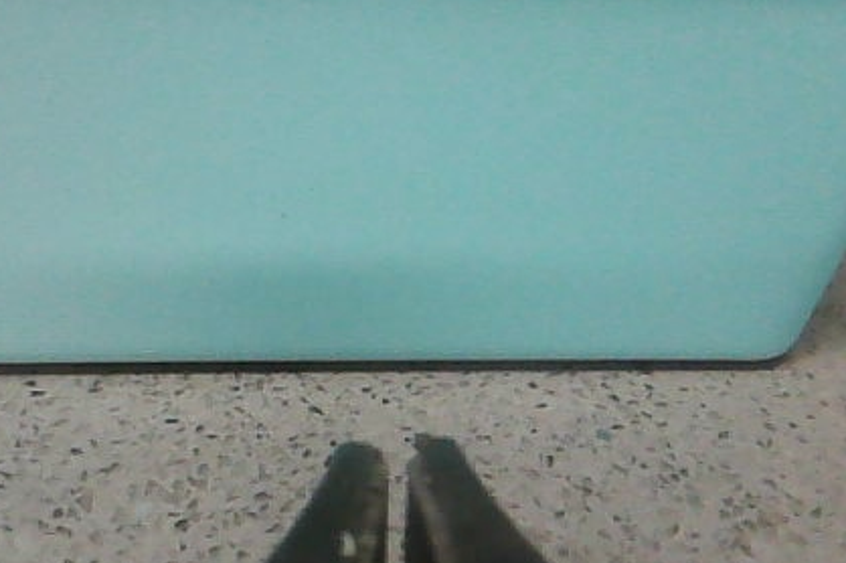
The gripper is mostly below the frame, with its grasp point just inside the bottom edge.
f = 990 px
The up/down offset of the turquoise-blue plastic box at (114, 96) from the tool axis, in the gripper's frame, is 4 centimeters up.
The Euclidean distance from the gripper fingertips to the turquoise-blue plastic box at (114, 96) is 9 centimeters.
